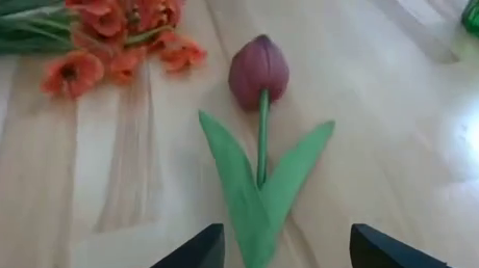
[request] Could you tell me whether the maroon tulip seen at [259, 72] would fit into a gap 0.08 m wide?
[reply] yes
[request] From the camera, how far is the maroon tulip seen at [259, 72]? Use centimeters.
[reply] approx. 19 cm
